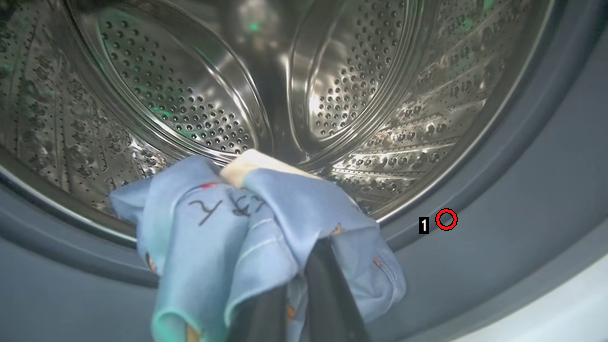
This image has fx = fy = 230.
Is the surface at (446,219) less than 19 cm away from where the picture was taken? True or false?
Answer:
true
